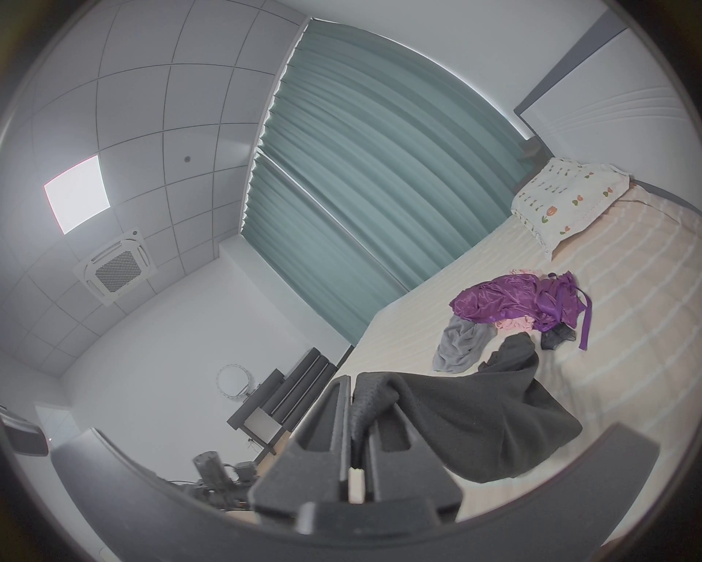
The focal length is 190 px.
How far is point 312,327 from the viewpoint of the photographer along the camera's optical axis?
2.992 metres

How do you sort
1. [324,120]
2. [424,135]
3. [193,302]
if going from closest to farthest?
[424,135] → [324,120] → [193,302]

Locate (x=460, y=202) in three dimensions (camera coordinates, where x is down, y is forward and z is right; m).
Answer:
(-0.634, 1.332, 0.893)

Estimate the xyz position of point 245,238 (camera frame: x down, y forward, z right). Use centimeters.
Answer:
(-79.2, 314.6, -191.0)

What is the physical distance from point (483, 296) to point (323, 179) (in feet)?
6.058

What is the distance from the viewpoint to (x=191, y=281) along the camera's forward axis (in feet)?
8.612

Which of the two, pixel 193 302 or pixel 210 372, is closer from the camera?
pixel 210 372

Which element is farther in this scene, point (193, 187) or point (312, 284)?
point (312, 284)

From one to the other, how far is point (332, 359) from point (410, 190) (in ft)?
8.514

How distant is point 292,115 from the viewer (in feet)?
5.091

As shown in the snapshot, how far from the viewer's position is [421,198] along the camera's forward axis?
1.471 m

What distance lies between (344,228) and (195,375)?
288.5 cm

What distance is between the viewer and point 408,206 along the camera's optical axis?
5.136ft

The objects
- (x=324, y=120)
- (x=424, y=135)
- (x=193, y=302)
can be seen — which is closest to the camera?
(x=424, y=135)

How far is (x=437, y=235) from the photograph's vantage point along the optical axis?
1.571 metres

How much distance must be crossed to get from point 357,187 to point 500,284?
5.105 ft

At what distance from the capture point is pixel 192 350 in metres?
2.192

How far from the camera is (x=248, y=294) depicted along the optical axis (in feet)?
9.847

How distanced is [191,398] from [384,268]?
123.65 inches

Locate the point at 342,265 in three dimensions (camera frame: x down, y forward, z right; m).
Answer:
(-0.201, 2.321, -0.094)

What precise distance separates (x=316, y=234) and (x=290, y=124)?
1.304 metres

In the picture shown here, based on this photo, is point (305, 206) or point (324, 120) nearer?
point (324, 120)

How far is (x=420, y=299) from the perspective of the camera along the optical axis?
1294 millimetres
